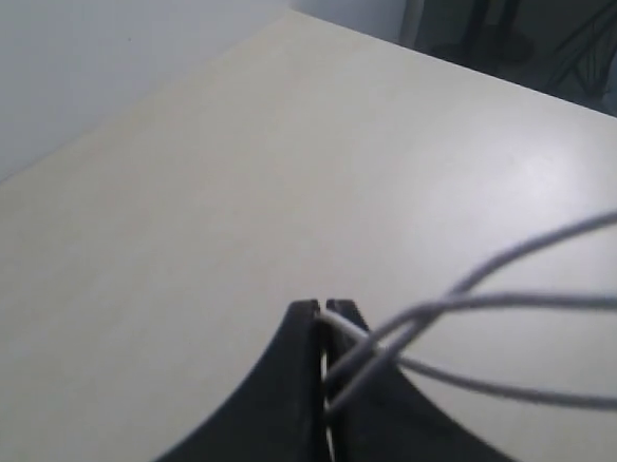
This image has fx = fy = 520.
In this picture, how far from the camera is the point at (30, 40)? Report lengths in centimetres. Return JSON.
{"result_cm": 47.2}

Determine whether the point at (144, 107) is positioned farther from the camera than the point at (281, 214). Return JSON.
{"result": true}

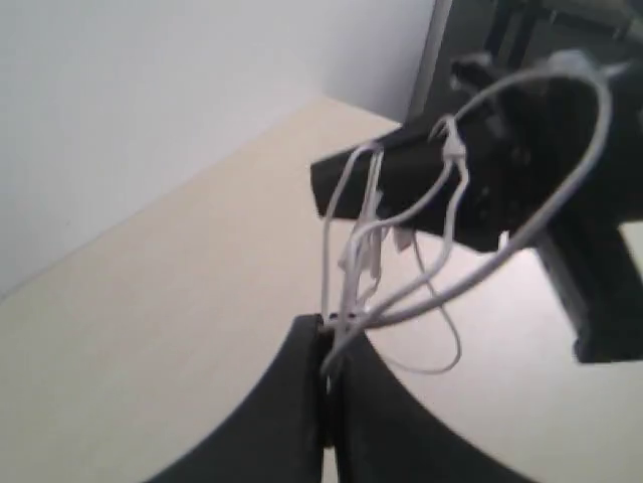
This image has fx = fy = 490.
In this picture, how far from the camera is the point at (211, 316)? Report lengths in centimetres. Return JSON.
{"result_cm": 53.8}

Determine whether the point at (569, 441) is positioned farther from the camera than the point at (265, 261). Return JSON.
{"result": false}

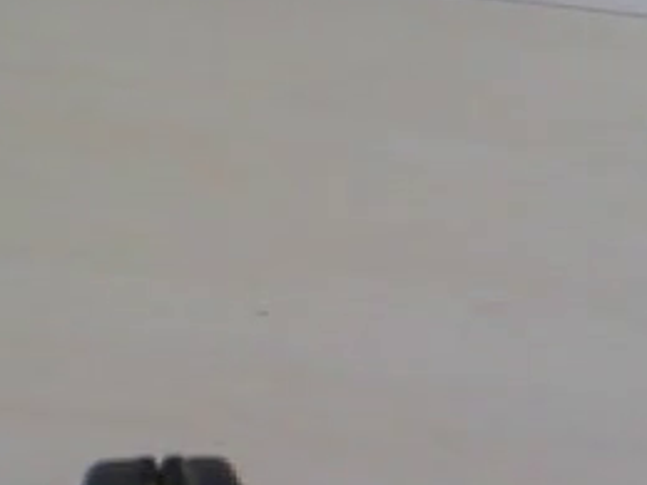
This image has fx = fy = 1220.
In this picture, how far from the camera is the point at (583, 389)? Report lengths in centimetres. Return JSON.
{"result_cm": 47.4}

